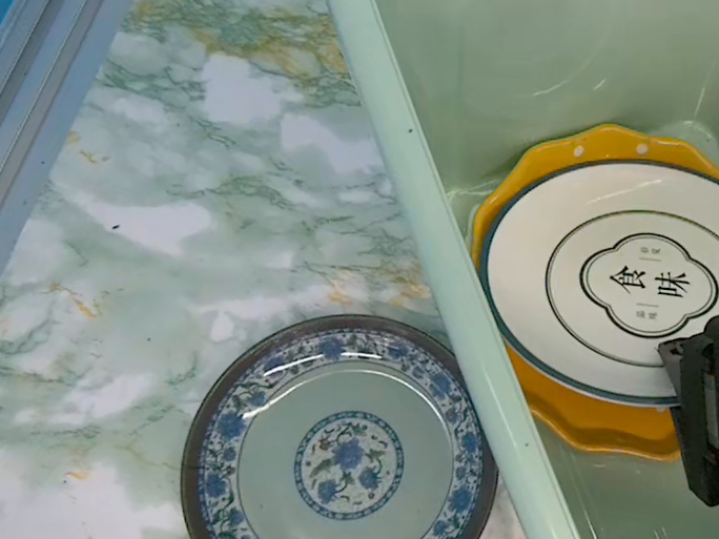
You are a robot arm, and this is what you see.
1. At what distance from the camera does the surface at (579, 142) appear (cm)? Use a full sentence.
From the viewpoint of this photo, the surface at (579, 142) is 42.7 centimeters away.
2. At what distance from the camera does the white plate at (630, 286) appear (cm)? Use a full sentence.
From the viewpoint of this photo, the white plate at (630, 286) is 39.8 centimeters away.
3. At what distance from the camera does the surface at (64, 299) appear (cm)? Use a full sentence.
From the viewpoint of this photo, the surface at (64, 299) is 45.2 centimeters away.
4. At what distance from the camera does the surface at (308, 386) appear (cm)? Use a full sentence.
From the viewpoint of this photo, the surface at (308, 386) is 41.7 centimeters away.
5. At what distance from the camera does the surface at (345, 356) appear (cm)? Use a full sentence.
From the viewpoint of this photo, the surface at (345, 356) is 41.9 centimeters away.
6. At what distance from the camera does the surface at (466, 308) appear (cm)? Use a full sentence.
From the viewpoint of this photo, the surface at (466, 308) is 22.9 centimeters away.
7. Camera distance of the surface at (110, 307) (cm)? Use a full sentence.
From the viewpoint of this photo, the surface at (110, 307) is 44.8 centimeters away.
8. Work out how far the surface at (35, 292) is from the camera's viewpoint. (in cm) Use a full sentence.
The range from the camera to the surface at (35, 292) is 45.5 centimeters.
